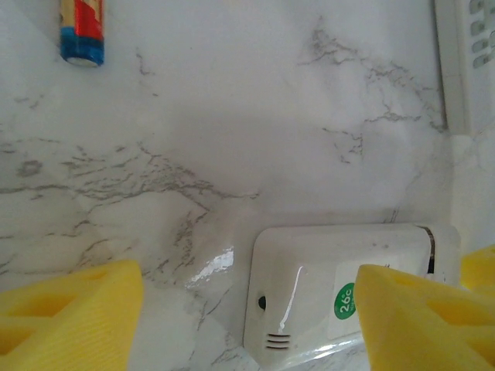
Q: Poking the white remote control at 465,21 so it drifts away from the battery at 81,15: left or right side, as the camera sees it?
A: Left
Q: If the battery at 81,15 is tapped gently on its left side as the camera sees it, so it shifts a bit, are the white remote control at 465,21 and the battery at 81,15 further apart or closer together afterwards?
A: Closer together
